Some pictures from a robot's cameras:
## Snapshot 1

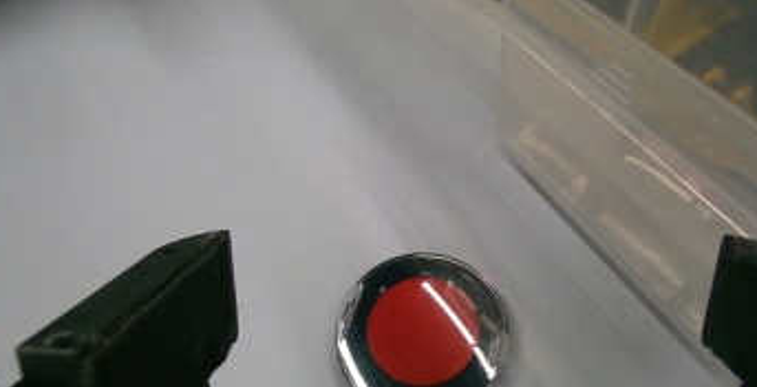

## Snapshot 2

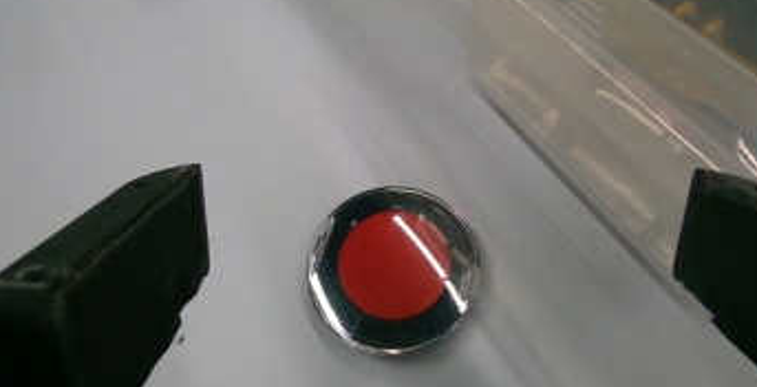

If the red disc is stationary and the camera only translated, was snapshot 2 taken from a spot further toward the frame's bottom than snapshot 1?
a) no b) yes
b) yes
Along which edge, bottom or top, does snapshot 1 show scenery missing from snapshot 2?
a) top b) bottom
a) top
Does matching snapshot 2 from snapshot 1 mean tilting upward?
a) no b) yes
a) no
